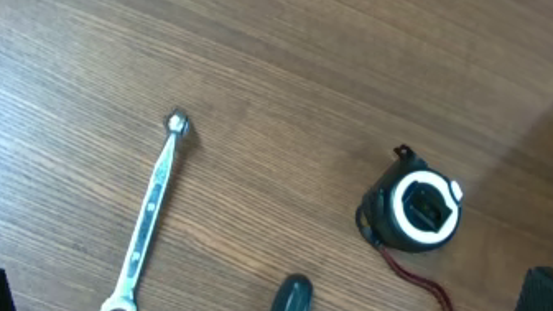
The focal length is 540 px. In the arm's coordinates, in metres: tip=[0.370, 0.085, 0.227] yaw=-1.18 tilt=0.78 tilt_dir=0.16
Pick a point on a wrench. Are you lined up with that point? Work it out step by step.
Wrench: at (120, 301)
Spot straight below the gripper: (174, 274)
Offset right in the picture ~ -0.029 m
Offset up in the picture ~ -0.016 m
Picture right, in the arm's axes = (cos(yaw), sin(yaw)) = (cos(-1.18), sin(-1.18)) = (0.381, -0.925)
Picture up, in the arm's axes = (-sin(yaw), cos(yaw)) = (0.925, 0.381)
Move = offset right * picture right + offset up * picture up = -0.029 * (0.381, -0.925) + (-0.016) * (0.925, 0.381) = (-0.026, 0.021) m
Goal = tip + move = (0.370, 0.085) + (-0.026, 0.021) = (0.344, 0.106) m
Distance to move = sqrt((-0.026)**2 + 0.021**2) = 0.033 m
Lined up (within 0.02 m)? 0.033 >= 0.02, so no
